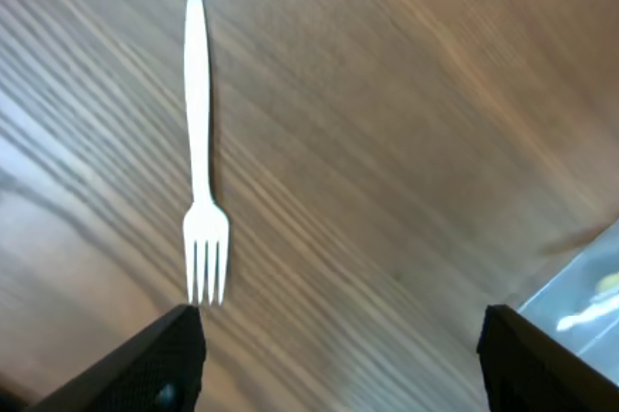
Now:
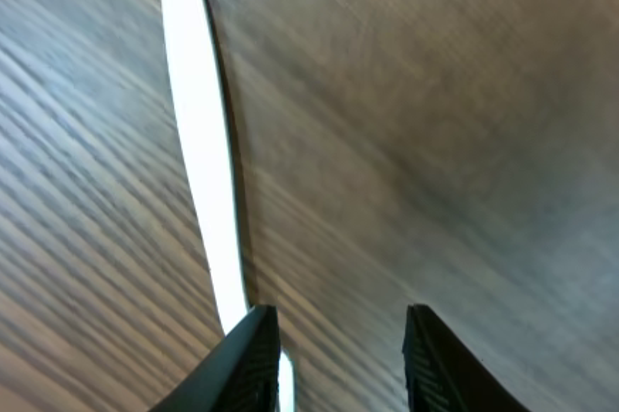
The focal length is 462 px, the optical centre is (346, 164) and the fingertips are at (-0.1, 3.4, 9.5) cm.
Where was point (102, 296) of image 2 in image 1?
[164, 183]
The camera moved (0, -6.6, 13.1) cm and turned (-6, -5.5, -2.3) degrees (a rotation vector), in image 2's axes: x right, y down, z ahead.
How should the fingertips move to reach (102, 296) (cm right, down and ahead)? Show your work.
Match in image 1: (164, 183)
Lens distortion: small
With the camera's turn undone = (164, 183) rotated by (6, 5.5, 2.3) degrees = (214, 128)
Parallax in y = 128 - 296 = -168 px
Pixels from centre = 128 - 164 = -36 px
Depth = (focal length * move down - pixels from centre * move ahead) / parallax = (462 * (-6.6) - (-36) * 13.1) / (-168) = (-3049.2 - (-471.6)) / (-168) = -2577.6 / (-168) = 15.3 cm
Right of the camera = (x - centre x) * depth / focal length = (102 - 346) * 15.3 / 462 = -8.1 cm
Down from the camera = (y - centre y) * depth / focal length = (296 - 164) * 15.3 / 462 = 4.4 cm
Offset = (right, down, depth) - fingertips = (-8.1, 4.4, 15.3) - (-0.1, 3.4, 9.5) = (-8.0, 1.0, 5.8) cm
Would closing now pinch that exact spot? no
